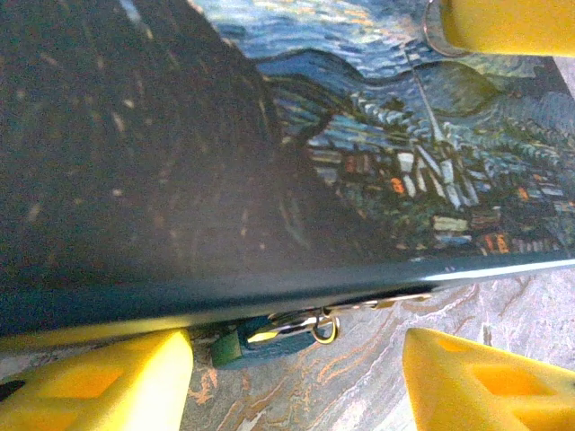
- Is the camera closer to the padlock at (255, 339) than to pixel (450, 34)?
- no
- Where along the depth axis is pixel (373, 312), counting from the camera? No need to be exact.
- 135 mm
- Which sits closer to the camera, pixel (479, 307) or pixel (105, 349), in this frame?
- pixel (105, 349)
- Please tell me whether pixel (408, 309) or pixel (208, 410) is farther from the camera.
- pixel (408, 309)
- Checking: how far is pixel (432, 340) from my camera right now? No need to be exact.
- 80 mm
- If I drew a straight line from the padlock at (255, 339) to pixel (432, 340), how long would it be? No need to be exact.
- 43 mm
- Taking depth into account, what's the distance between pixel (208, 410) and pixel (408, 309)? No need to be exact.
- 86 mm
